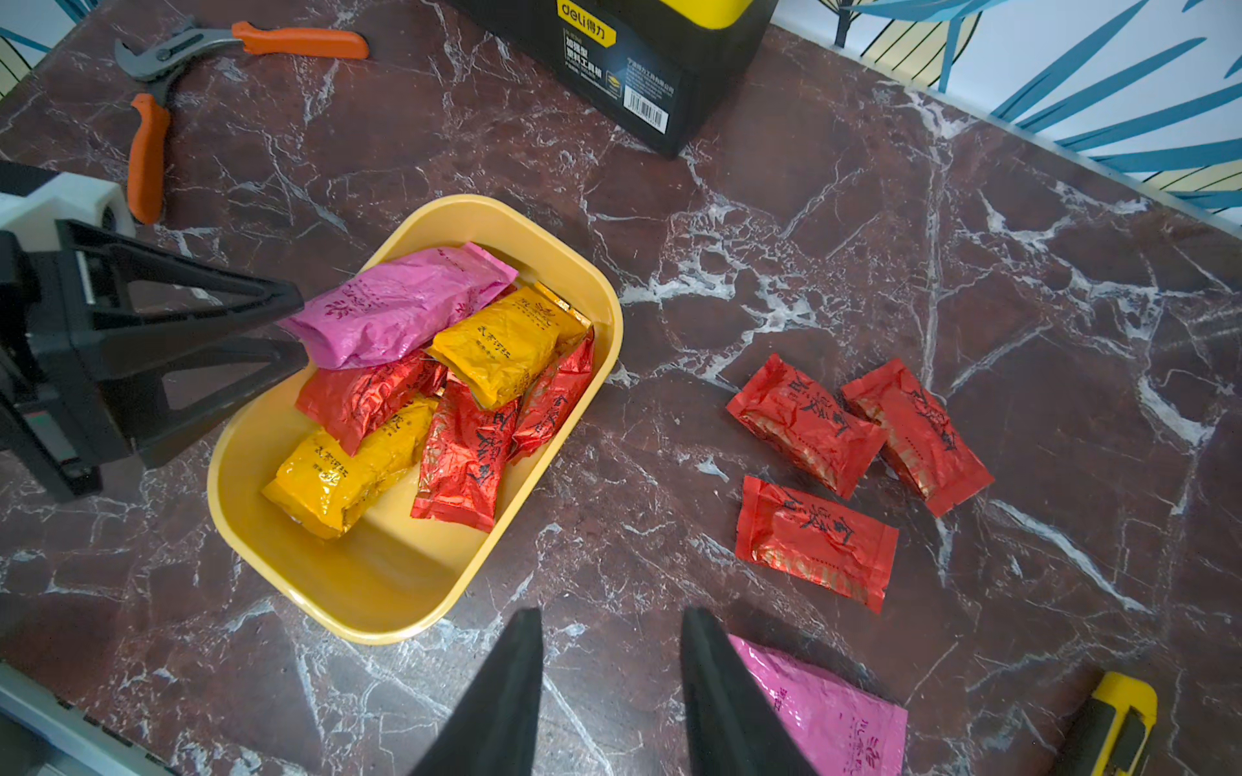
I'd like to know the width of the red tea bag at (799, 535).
approx. 0.051 metres
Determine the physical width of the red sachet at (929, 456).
approx. 0.055 metres
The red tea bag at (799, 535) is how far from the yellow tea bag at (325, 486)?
approx. 0.306 metres
